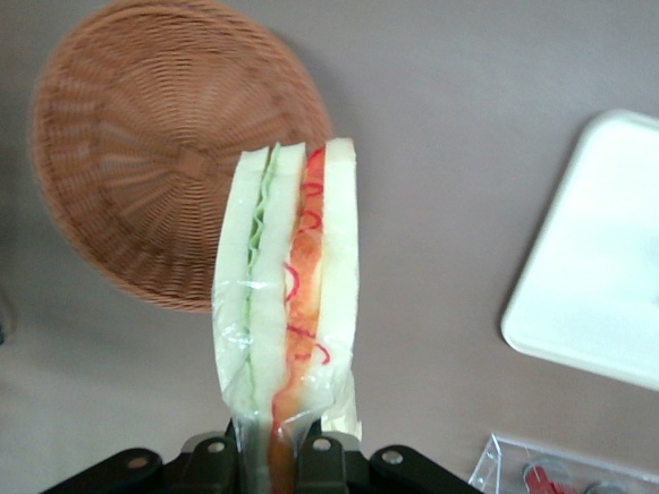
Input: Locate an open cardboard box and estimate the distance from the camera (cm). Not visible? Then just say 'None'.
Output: None
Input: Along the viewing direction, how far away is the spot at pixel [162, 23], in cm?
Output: 38.6
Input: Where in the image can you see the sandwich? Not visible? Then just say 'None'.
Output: [290, 283]
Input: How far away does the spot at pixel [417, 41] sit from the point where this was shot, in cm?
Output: 41.3
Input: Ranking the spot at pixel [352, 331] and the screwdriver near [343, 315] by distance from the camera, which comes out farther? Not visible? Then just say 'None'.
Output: None
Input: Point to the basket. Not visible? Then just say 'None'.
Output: [142, 147]
